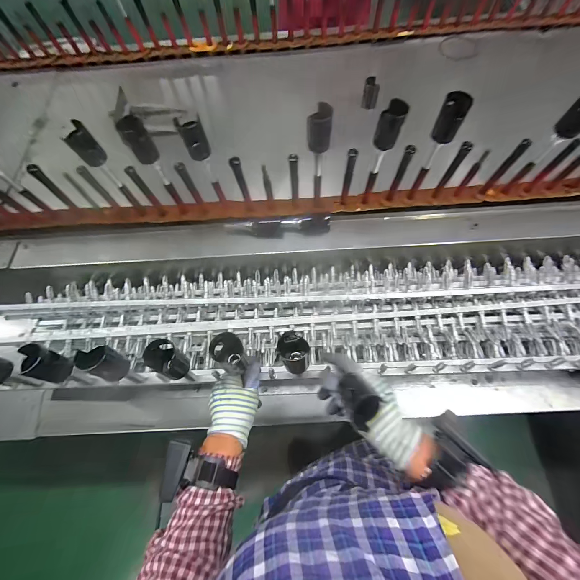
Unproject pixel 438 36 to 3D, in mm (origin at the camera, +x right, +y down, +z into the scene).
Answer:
(460, -783, 879)

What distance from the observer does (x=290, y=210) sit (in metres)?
0.656

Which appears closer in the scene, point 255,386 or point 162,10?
point 255,386

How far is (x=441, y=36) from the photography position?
876 millimetres

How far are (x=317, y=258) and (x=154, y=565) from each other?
60.2 centimetres

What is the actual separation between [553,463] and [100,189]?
180.0cm

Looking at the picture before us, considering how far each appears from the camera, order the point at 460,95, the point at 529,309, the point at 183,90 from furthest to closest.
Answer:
the point at 183,90
the point at 529,309
the point at 460,95

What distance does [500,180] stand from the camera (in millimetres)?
608

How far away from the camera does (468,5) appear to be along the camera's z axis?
0.826 metres

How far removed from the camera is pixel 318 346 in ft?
2.138

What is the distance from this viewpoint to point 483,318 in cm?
61.7

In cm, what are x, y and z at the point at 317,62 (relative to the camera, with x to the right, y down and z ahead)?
(8.9, -72.6, 90.6)

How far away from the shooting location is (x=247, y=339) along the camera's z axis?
655 millimetres

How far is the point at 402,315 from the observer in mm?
634

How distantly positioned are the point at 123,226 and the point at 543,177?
968 mm

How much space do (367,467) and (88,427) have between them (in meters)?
0.646

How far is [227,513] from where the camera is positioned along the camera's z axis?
1.170 ft

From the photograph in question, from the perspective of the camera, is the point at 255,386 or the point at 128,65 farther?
the point at 128,65

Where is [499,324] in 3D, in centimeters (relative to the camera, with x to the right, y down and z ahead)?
(45.5, 7.6, 61.8)

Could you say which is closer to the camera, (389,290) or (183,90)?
(389,290)

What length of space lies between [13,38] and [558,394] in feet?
5.853

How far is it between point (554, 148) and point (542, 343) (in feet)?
1.320

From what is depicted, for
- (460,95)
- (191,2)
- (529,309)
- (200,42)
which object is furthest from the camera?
(200,42)
